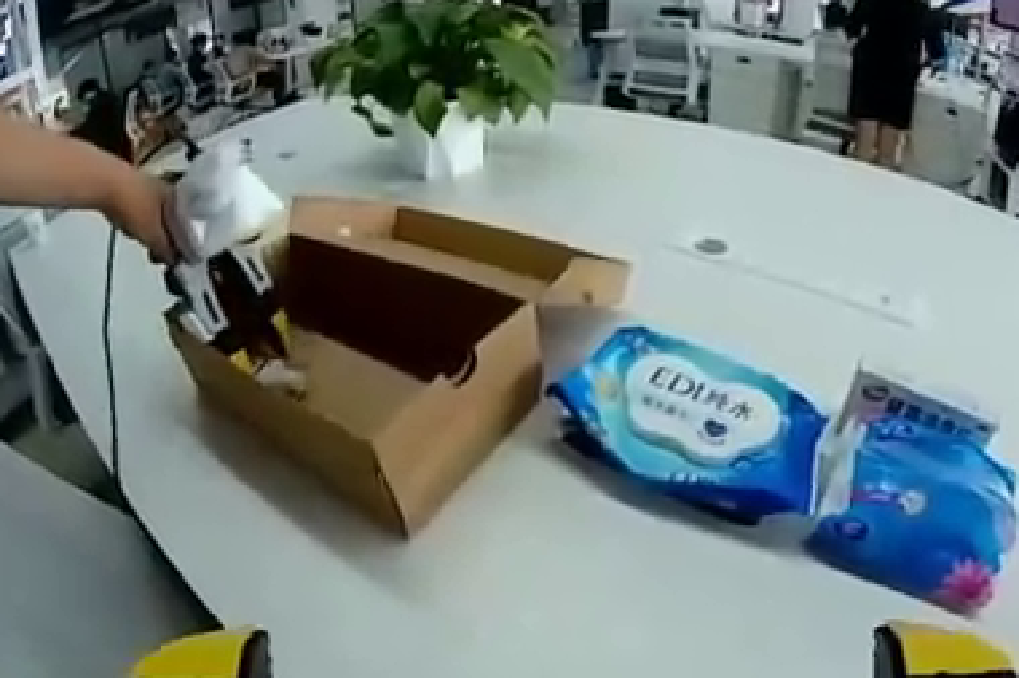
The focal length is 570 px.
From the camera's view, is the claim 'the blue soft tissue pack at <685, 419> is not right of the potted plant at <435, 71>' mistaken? yes
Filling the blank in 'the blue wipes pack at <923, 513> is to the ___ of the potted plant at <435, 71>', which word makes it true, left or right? right
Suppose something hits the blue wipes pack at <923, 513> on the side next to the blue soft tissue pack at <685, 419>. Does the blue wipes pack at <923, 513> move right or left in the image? right
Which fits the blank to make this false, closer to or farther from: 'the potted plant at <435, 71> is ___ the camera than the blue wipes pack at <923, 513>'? closer to
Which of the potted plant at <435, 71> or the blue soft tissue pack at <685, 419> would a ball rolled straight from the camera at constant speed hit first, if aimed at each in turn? the blue soft tissue pack
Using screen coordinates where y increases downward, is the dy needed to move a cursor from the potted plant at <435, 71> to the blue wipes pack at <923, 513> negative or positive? positive
